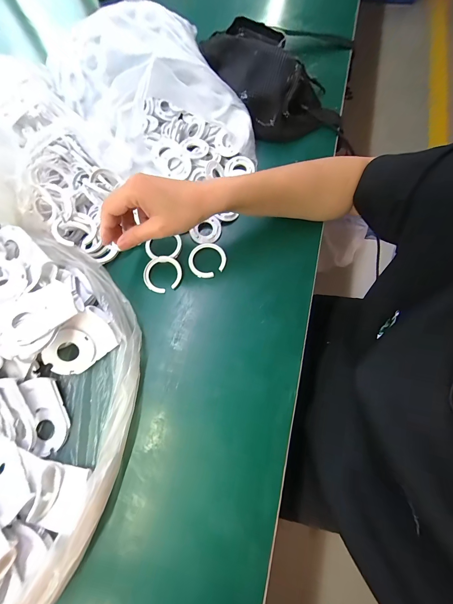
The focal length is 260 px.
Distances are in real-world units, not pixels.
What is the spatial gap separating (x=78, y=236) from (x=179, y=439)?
0.993ft

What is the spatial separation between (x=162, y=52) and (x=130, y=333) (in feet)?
1.380

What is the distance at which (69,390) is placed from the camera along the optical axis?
32.4 cm

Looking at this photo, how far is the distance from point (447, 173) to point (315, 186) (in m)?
0.135

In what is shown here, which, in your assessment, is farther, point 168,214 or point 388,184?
point 388,184

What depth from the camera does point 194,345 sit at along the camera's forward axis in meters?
0.333

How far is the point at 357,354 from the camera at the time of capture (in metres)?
0.326

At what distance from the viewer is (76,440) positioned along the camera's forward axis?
30.6 cm

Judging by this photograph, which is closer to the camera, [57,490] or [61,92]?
[57,490]

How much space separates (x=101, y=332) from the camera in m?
0.325

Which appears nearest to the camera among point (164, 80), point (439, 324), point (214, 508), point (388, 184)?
point (439, 324)

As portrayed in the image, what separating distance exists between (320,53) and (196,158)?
0.382 meters

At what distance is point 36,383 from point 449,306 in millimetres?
426

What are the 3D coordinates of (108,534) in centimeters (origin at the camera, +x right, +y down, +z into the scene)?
(-12.5, 24.6, 28.0)

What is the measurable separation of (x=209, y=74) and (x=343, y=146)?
0.826 ft

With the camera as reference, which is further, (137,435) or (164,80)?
(164,80)

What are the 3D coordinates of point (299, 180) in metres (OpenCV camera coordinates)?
(0.089, -0.149, 0.323)

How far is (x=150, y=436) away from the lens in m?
0.303

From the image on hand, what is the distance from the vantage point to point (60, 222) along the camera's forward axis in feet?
1.117

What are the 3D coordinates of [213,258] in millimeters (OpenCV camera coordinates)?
(-18, -61, 366)

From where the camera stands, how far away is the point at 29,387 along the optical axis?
308mm

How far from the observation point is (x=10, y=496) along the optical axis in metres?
0.274

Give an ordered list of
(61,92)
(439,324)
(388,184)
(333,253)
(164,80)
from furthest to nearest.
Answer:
1. (333,253)
2. (61,92)
3. (164,80)
4. (388,184)
5. (439,324)
